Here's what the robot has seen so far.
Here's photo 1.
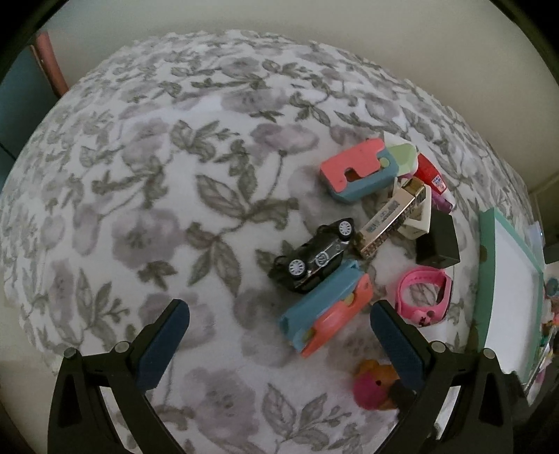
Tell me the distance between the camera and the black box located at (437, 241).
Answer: From the lens, the black box located at (437, 241) is about 154 millimetres away.
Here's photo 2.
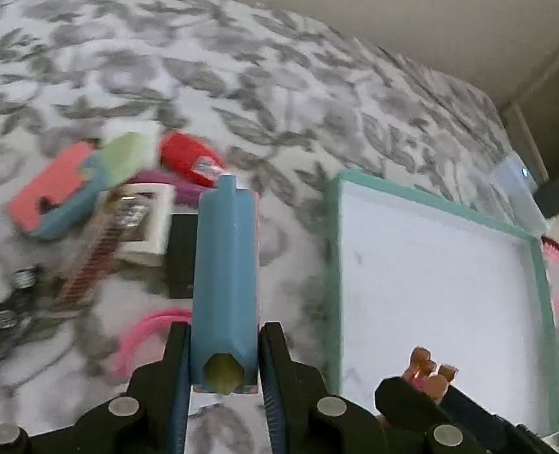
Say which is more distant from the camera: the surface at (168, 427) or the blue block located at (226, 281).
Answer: Measured from the camera, the farther of the surface at (168, 427) and the blue block located at (226, 281) is the blue block located at (226, 281).
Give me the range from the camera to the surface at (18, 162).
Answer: The camera sees the surface at (18, 162) at a depth of 248 millimetres.
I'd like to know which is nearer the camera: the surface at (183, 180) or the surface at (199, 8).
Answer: Looking at the surface at (183, 180) and the surface at (199, 8), the camera sits closer to the surface at (183, 180).
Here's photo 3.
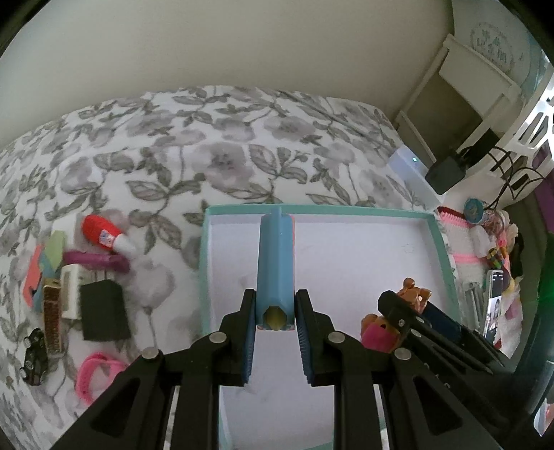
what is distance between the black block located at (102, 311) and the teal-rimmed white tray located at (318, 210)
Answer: The actual distance between the black block located at (102, 311) and the teal-rimmed white tray located at (318, 210) is close to 223 millimetres.
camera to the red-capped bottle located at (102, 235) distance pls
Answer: The red-capped bottle located at (102, 235) lies at roughly 166 millimetres from the camera.
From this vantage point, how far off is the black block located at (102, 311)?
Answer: The scene depth at the black block located at (102, 311) is 130 millimetres.
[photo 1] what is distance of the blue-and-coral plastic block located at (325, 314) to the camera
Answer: The camera sees the blue-and-coral plastic block located at (325, 314) at a depth of 129 millimetres.
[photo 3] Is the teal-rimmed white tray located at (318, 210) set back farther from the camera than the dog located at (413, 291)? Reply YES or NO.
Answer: YES
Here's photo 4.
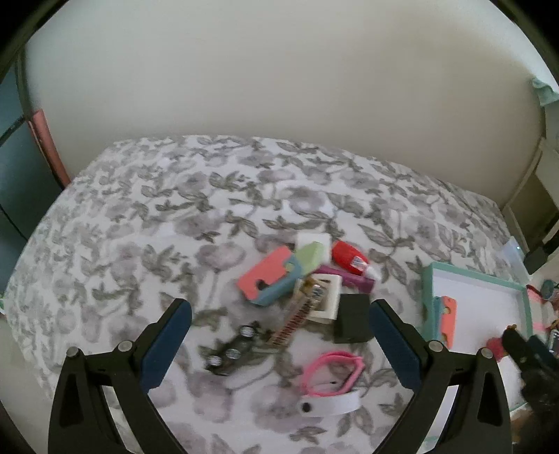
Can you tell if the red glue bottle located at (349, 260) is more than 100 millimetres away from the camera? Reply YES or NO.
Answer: YES
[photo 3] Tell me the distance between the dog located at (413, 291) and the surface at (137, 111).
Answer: The direct distance between the dog located at (413, 291) and the surface at (137, 111) works out to 434 millimetres.
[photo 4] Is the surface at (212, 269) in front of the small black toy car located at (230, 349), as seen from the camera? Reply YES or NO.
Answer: NO
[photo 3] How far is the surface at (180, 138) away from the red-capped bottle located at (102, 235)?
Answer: distance from the surface at (180, 138) to the red-capped bottle located at (102, 235) is roughly 160 millimetres
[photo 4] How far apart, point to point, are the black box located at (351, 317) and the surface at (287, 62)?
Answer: The Euclidean distance from the black box located at (351, 317) to the surface at (287, 62) measures 491 millimetres.
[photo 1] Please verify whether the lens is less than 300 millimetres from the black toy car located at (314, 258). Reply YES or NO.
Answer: YES
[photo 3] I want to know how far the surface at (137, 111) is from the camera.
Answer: In camera coordinates, the surface at (137, 111) has a depth of 274 millimetres.
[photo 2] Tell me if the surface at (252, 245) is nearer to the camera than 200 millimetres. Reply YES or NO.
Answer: YES
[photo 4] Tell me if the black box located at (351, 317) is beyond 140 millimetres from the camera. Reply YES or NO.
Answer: YES
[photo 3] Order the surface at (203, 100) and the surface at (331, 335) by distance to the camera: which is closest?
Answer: Looking at the surface at (203, 100) and the surface at (331, 335), what sits nearer the lens is the surface at (331, 335).
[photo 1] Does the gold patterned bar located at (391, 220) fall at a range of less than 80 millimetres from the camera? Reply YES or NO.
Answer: NO
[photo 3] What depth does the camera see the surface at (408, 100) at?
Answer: From where the picture was taken, the surface at (408, 100) is about 423 millimetres away.
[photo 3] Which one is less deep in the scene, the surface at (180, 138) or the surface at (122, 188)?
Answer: When the surface at (180, 138) and the surface at (122, 188) are compared by distance to the camera, the closer is the surface at (122, 188).
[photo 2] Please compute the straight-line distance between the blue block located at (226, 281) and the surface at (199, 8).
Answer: The distance of the blue block located at (226, 281) from the surface at (199, 8) is about 409 millimetres.
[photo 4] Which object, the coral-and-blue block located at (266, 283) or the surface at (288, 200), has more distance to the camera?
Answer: Of the coral-and-blue block located at (266, 283) and the surface at (288, 200), the one farther from the camera is the surface at (288, 200).
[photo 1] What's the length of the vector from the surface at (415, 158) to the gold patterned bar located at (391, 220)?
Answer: Going straight from the surface at (415, 158) to the gold patterned bar located at (391, 220) covers 96 millimetres.
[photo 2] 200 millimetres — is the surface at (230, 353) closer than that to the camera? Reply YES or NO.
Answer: YES
